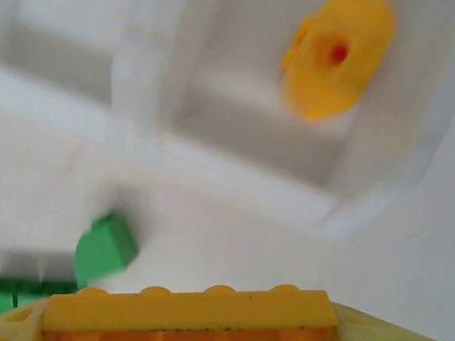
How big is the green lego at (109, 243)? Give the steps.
True size ≈ 3.8 cm
Edge pixels: (74, 259), (131, 235)
Size in the image = √((131 - 74)² + (259 - 235)²) = 62 px
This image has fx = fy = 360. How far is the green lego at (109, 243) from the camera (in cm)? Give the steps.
Distance from the camera = focal length · true size / size in the image = 360 · 3.8 / 62 = 22.1 cm
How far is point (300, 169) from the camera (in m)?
0.216
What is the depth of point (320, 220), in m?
0.186
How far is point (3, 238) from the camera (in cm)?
24.8
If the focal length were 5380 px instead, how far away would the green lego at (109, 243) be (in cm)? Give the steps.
Distance from the camera = focal length · true size / size in the image = 5380 · 3.8 / 62 = 329.7 cm
